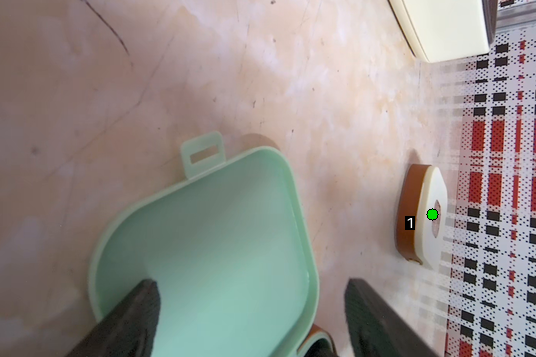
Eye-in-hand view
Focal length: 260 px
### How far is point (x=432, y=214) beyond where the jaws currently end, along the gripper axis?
about 18 cm

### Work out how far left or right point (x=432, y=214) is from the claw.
right by 22 cm

